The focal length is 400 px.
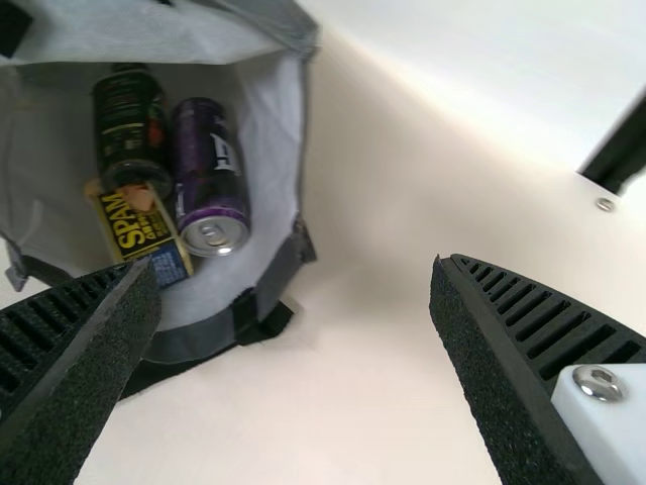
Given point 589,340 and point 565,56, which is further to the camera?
point 565,56

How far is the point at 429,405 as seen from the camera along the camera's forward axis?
29.2 cm

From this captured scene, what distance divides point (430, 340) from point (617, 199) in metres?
0.23

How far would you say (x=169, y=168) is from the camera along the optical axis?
355 mm

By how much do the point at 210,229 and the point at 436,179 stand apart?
0.22 meters

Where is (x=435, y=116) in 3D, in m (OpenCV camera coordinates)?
(0.122, -0.137, 0.432)

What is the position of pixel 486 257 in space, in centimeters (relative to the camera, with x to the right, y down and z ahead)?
(14.3, 1.3, 34.8)

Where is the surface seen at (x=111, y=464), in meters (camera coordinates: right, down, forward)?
(-0.151, 0.158, 0.279)

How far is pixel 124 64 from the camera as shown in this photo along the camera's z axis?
1.290 ft

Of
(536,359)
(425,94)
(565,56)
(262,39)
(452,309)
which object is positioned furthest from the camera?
(425,94)

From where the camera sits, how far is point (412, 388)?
298 millimetres

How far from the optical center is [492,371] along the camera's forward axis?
7.5 cm

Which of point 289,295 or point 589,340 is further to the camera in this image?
point 289,295

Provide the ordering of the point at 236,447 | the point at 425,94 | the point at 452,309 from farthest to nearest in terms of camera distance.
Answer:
the point at 425,94
the point at 236,447
the point at 452,309

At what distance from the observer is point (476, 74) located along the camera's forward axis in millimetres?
403

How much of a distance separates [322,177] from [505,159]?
0.19 metres

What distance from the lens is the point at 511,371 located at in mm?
70

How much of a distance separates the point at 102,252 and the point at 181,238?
7.3 cm

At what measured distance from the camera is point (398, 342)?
31.5cm

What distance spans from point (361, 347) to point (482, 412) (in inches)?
9.40

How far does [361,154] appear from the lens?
0.41 m

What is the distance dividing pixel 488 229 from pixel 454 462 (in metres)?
0.20
